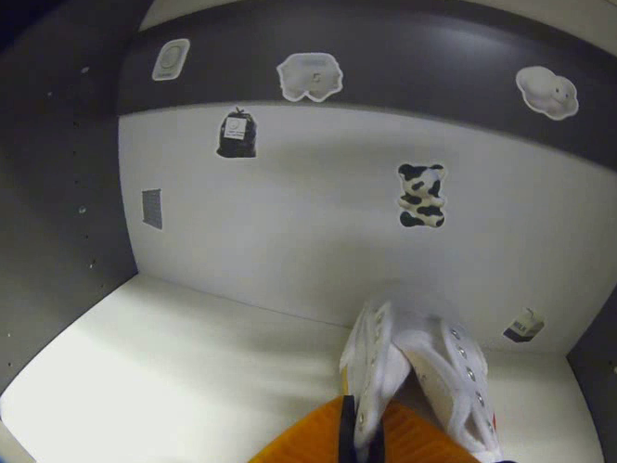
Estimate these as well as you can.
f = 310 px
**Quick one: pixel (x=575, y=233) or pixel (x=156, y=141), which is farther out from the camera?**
pixel (x=156, y=141)

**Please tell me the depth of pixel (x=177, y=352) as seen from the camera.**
22.0 cm

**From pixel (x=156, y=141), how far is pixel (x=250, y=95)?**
10.4 cm

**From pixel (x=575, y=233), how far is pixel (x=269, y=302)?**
27.4 cm

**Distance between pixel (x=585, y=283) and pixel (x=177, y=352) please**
36.2 cm

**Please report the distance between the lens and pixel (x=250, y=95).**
19.3 cm

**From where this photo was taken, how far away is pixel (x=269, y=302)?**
26.9 cm

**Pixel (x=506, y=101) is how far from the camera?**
14.1 cm

